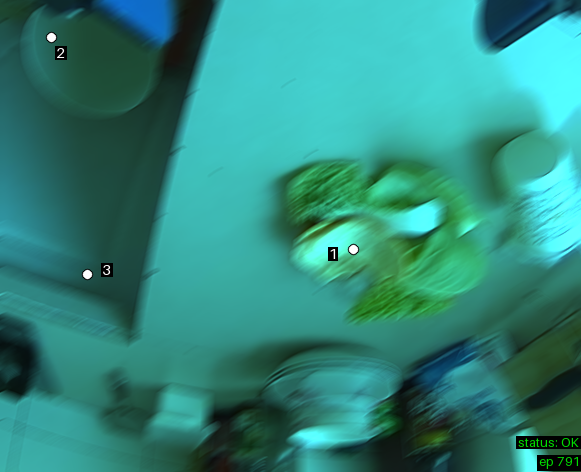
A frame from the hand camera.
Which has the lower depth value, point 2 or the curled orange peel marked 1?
the curled orange peel marked 1
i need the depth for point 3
about 76.2 centimeters
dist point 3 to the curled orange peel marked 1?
about 53.4 centimeters
